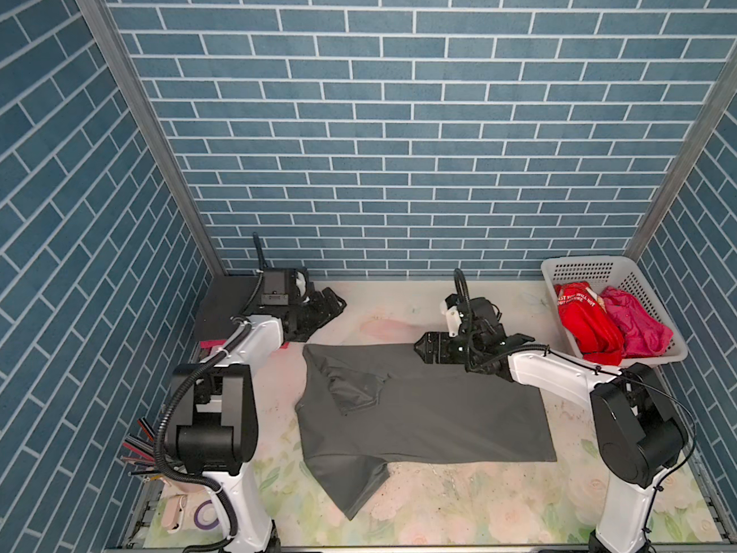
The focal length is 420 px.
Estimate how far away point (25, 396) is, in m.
0.614
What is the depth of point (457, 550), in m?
0.794
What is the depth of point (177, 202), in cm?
103.1
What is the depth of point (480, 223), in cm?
112.3
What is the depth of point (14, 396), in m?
0.598
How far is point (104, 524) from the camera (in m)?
0.777
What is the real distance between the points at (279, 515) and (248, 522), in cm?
24.2
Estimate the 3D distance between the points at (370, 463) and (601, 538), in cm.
44.1
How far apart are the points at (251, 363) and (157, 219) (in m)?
0.579
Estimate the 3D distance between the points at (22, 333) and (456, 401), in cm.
78.6
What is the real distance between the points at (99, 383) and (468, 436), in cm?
73.7
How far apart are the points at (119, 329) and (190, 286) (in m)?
0.308
